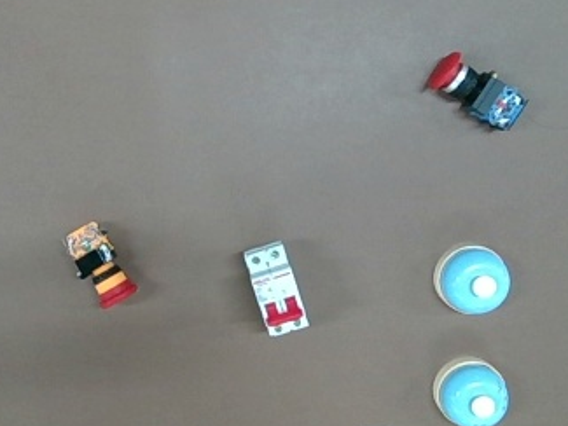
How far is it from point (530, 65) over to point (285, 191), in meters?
0.247 metres
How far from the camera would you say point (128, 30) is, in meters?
0.605 metres
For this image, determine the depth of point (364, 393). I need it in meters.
0.660 metres
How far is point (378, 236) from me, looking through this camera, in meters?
0.643 metres
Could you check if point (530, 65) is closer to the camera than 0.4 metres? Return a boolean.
False
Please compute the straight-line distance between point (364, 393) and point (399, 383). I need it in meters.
0.034 metres
